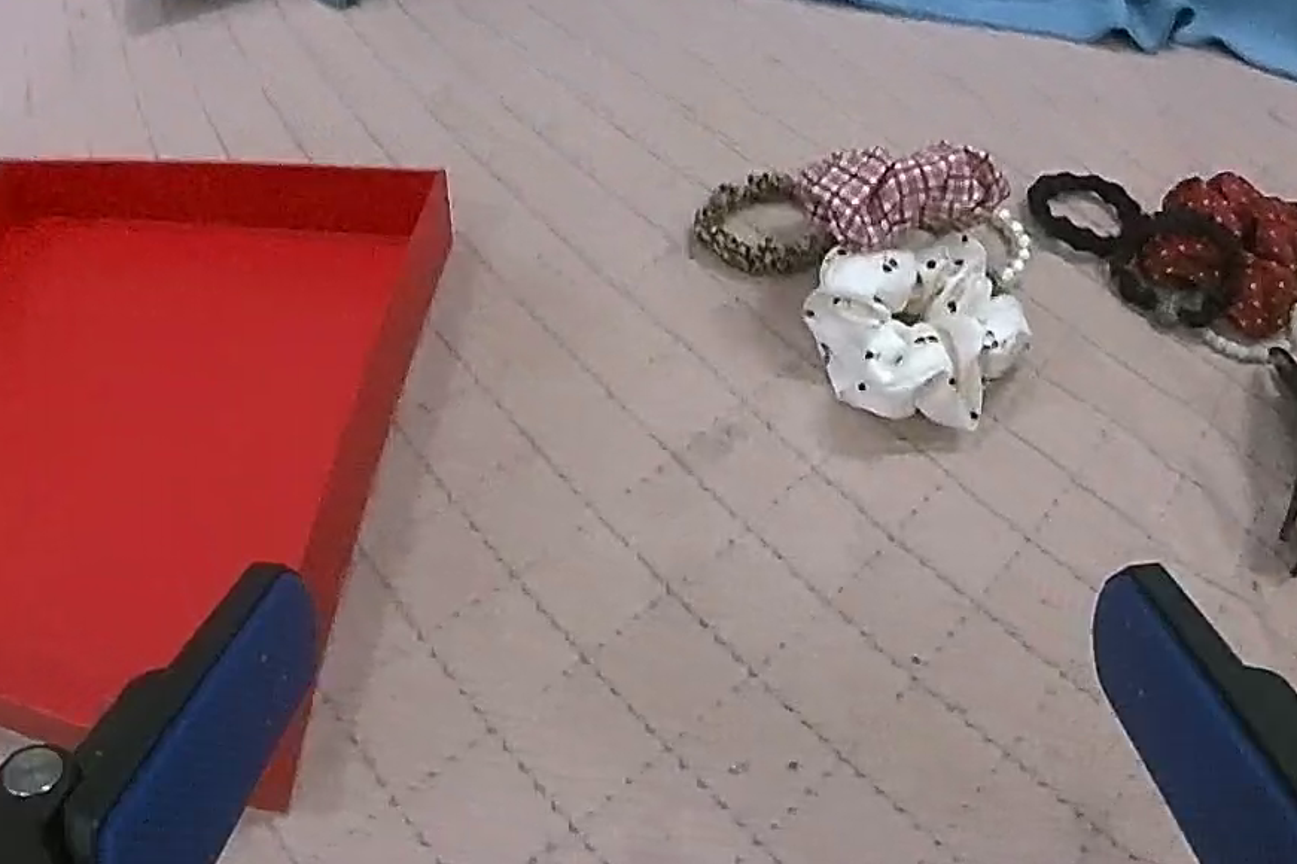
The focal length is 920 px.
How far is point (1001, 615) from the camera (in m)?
0.258
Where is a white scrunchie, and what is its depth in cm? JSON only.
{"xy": [912, 324], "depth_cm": 31.5}
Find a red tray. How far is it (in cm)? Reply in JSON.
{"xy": [134, 377], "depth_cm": 29.2}
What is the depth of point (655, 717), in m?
0.228
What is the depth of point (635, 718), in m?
0.228
